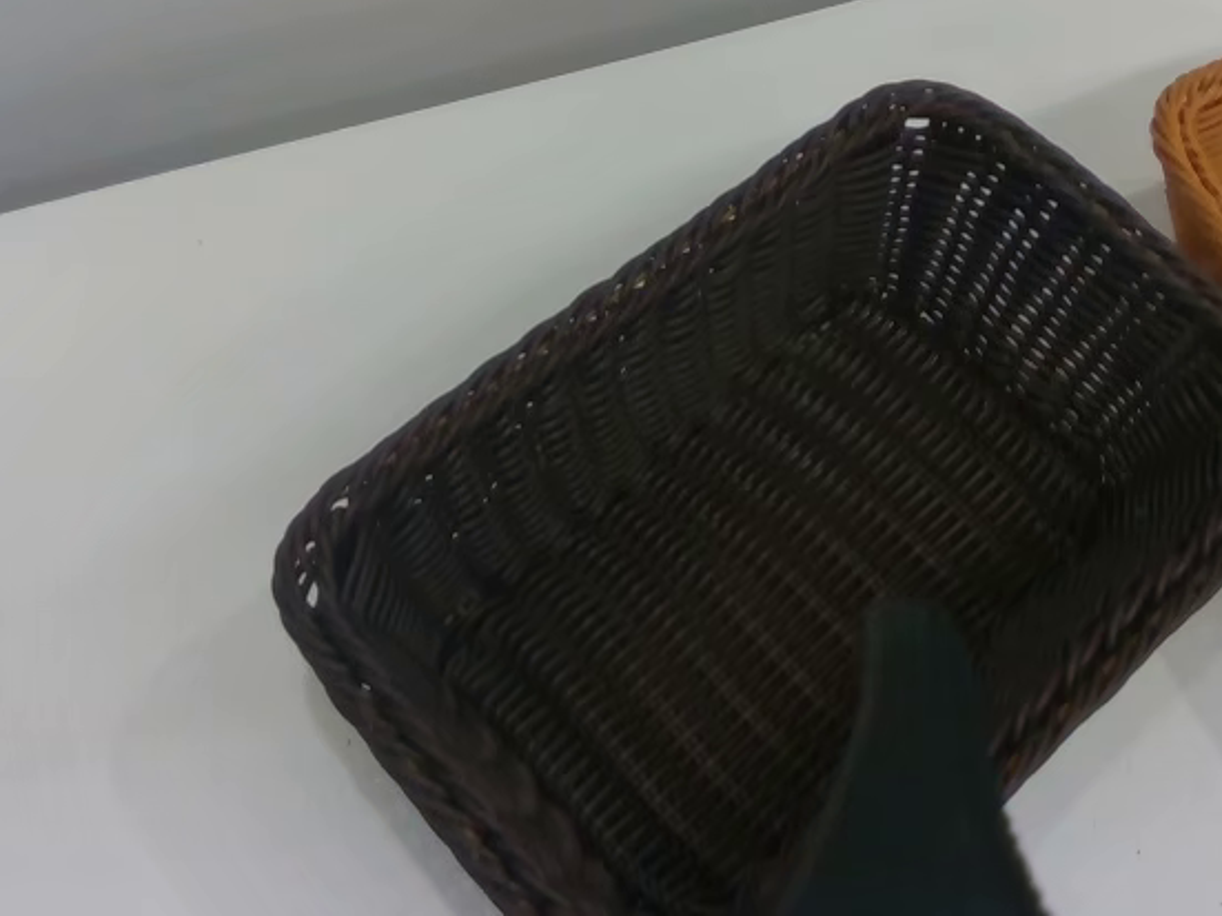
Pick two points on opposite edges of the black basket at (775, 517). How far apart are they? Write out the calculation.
Physical span ≈ 30.0 cm
Edge pixels: (425, 815), (1176, 260)
Span in pixels = √((1176 − 425)² + (815 − 260)²) = 934 px
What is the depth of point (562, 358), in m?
0.428
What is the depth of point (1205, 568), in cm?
41.9
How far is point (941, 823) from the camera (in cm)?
8.8
